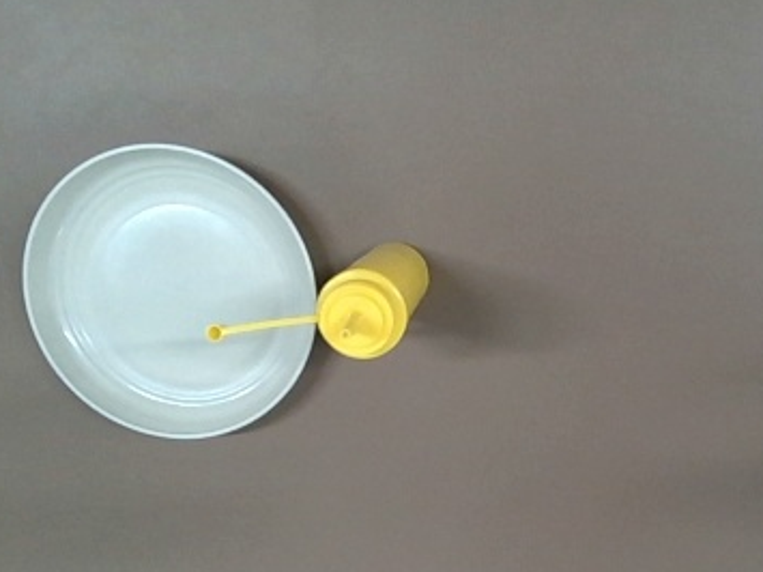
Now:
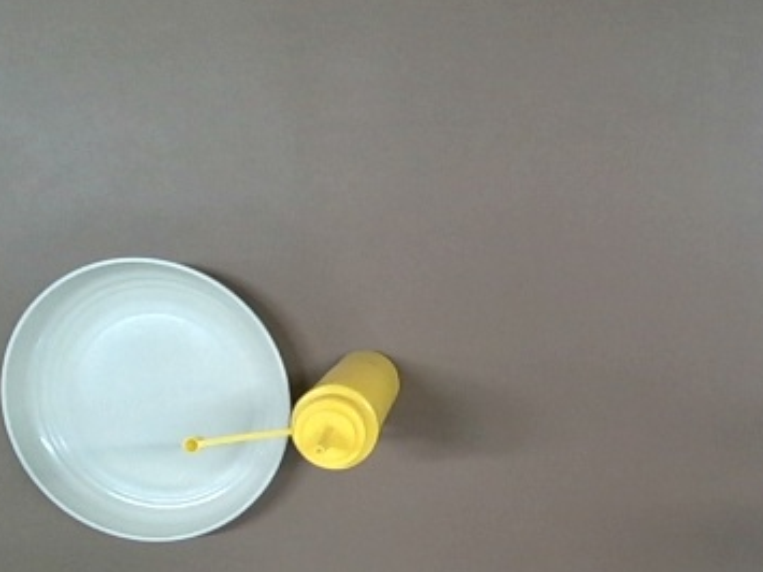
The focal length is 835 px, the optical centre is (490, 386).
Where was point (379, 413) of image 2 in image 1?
[408, 301]
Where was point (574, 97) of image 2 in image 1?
out of view
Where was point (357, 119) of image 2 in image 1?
out of view
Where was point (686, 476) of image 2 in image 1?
[727, 374]
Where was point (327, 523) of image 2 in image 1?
[357, 421]
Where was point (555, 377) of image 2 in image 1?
[592, 270]
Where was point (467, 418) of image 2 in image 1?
[499, 313]
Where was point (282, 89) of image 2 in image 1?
out of view
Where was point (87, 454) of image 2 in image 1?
[112, 351]
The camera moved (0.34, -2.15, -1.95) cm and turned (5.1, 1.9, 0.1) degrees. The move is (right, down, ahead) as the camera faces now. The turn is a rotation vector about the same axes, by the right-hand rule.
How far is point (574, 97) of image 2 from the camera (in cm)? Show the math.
Same point in image 1: out of view, so can't triangulate
Depth ≈ 55.4 cm
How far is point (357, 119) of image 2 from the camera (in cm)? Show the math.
Same point in image 1: out of view, so can't triangulate
Depth ≈ 55.6 cm
